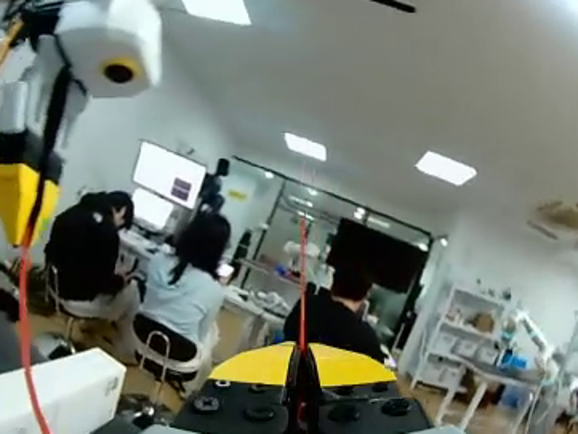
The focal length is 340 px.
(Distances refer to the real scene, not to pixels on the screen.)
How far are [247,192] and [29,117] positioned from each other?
17.635 ft

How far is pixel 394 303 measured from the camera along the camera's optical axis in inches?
212.57

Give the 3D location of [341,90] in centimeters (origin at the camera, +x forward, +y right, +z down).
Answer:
(293.2, 48.2, -116.3)

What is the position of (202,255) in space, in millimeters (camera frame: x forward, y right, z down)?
(1425, -374, 168)

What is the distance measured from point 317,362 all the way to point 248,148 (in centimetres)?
581.1

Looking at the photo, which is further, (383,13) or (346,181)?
(346,181)

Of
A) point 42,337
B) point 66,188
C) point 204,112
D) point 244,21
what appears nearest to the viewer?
point 42,337

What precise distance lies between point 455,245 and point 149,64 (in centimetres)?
494.3

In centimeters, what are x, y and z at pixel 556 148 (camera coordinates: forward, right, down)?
(207.3, 217.5, -53.2)

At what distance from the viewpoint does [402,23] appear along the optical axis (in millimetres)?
1745

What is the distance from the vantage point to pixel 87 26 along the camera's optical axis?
0.507 feet

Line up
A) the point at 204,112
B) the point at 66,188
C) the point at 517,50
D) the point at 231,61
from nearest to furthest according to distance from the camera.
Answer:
1. the point at 517,50
2. the point at 66,188
3. the point at 231,61
4. the point at 204,112

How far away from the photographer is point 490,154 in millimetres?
2750

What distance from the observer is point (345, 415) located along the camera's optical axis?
62 millimetres

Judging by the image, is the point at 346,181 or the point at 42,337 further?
the point at 346,181

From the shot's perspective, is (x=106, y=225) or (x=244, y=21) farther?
(x=244, y=21)

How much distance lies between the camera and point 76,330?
6.292ft

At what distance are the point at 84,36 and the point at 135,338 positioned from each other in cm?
144.0

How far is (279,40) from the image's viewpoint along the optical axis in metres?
2.514

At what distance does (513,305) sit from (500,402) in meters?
1.523

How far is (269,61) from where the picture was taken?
2.934 m

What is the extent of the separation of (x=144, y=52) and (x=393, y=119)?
3.149 metres

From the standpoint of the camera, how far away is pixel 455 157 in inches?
124.92
